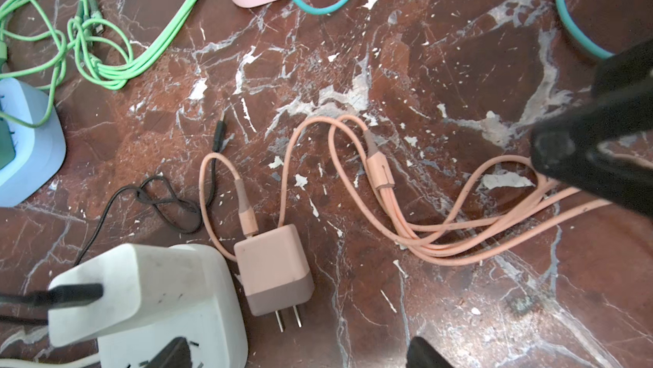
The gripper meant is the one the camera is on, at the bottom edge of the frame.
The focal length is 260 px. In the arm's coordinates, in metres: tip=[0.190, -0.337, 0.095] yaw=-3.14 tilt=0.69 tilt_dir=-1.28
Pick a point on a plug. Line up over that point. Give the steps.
Plug: pixel (270, 255)
Where the gripper would land: (325, 309)
Offset right in the image: about -0.031 m
Offset up in the image: about 0.034 m
Image right, in the arm's axes = (cos(yaw), sin(yaw)) = (cos(-3.14), sin(-3.14)) = (-1.000, -0.002)
Image up, in the arm's axes = (-sin(yaw), cos(yaw)) = (0.002, -1.000)
Move = offset right * image right + offset up * image up = -0.031 * (-1.000, -0.002) + 0.034 * (0.002, -1.000) = (0.031, -0.034) m
Target = tip + move = (0.190, -0.337) + (0.031, -0.034) = (0.221, -0.371) m
Distance to move = sqrt(0.031^2 + (-0.034)^2) = 0.046 m
Already lined up (within 0.02 m)? 0.046 >= 0.02, so no
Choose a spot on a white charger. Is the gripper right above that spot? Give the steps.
White charger: pixel (169, 297)
Where the gripper would land: (325, 309)
Offset right in the image: about -0.070 m
Offset up in the image: about 0.014 m
Image right, in the arm's axes = (cos(yaw), sin(yaw)) = (cos(-3.14), sin(-3.14)) = (-1.000, -0.002)
Image up, in the arm's axes = (-sin(yaw), cos(yaw)) = (0.002, -1.000)
Move = offset right * image right + offset up * image up = -0.070 * (-1.000, -0.002) + 0.014 * (0.002, -1.000) = (0.070, -0.014) m
Target = tip + move = (0.190, -0.337) + (0.070, -0.014) = (0.260, -0.351) m
Distance to move = sqrt(0.070^2 + (-0.014)^2) = 0.071 m
Lined up (within 0.02 m)? 0.071 >= 0.02, so no
